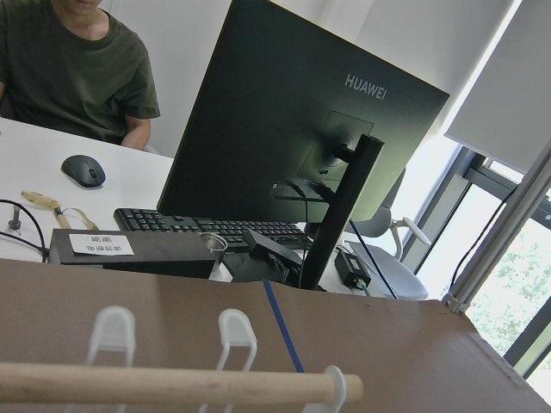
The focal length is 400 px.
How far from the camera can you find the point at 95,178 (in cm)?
84.0

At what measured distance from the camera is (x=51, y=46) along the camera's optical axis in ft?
3.656

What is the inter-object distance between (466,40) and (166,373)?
2.227m

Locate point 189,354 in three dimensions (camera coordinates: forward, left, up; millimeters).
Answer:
(407, 89, -152)

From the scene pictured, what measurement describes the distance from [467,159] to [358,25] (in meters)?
1.065

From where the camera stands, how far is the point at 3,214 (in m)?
0.652

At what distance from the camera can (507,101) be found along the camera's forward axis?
1.946 metres

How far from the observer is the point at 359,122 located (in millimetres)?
671

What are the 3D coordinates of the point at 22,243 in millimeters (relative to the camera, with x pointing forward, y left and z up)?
(612, 391, -58)

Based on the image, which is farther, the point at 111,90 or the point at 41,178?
the point at 111,90

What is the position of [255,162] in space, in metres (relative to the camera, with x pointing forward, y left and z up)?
(0.602, 0.032, 0.065)

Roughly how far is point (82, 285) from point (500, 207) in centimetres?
62.4

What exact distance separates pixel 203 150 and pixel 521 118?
1.872m

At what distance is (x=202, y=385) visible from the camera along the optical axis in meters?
0.168

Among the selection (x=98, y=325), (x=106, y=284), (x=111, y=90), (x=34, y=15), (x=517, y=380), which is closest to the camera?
(x=98, y=325)

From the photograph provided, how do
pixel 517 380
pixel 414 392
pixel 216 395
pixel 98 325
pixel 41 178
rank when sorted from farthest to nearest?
1. pixel 41 178
2. pixel 517 380
3. pixel 414 392
4. pixel 98 325
5. pixel 216 395

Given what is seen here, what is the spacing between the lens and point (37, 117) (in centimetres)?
118.3

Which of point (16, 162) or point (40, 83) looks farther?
point (40, 83)

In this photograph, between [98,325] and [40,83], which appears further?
[40,83]

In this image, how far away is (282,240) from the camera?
898mm

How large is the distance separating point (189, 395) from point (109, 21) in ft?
4.182

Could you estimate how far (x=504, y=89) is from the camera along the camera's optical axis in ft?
6.432

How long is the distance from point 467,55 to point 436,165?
611 millimetres
